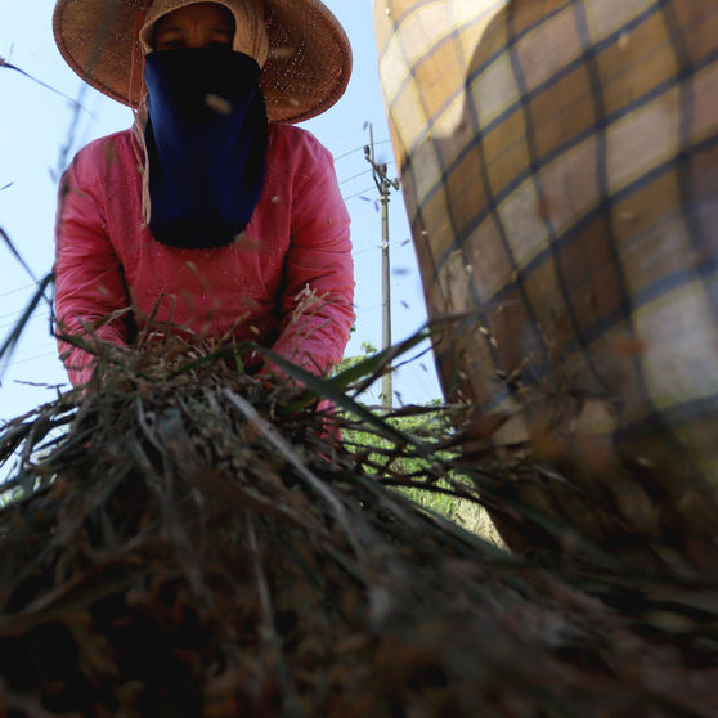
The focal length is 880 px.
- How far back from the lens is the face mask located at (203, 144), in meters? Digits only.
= 1.2
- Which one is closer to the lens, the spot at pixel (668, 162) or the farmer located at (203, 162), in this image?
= spot at pixel (668, 162)
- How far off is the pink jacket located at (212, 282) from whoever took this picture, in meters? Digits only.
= 1.3
